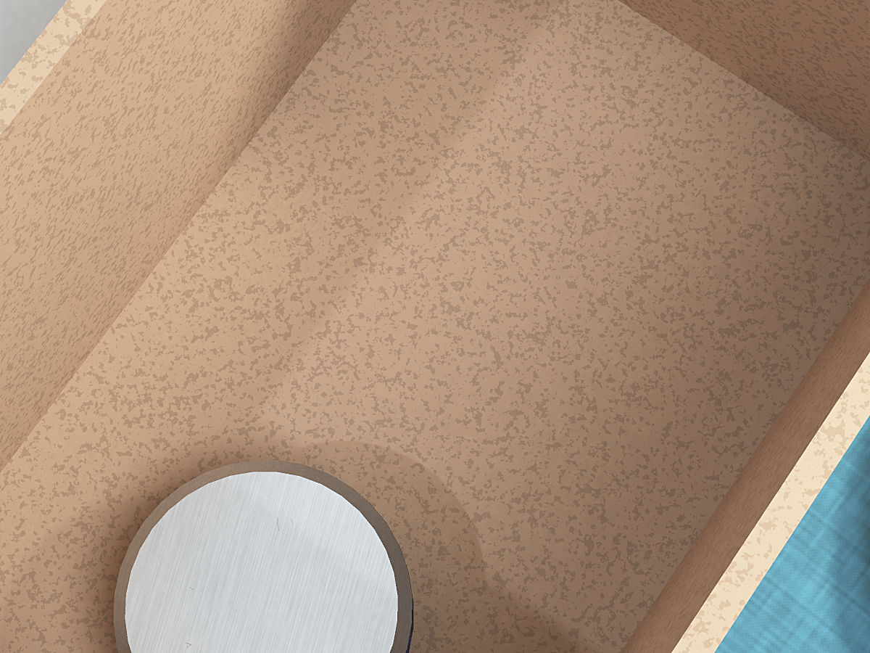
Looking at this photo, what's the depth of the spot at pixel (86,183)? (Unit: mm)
approximately 478 mm
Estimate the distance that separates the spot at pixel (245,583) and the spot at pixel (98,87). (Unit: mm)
approximately 153 mm
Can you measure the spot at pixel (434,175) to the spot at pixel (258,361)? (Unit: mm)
approximately 81 mm
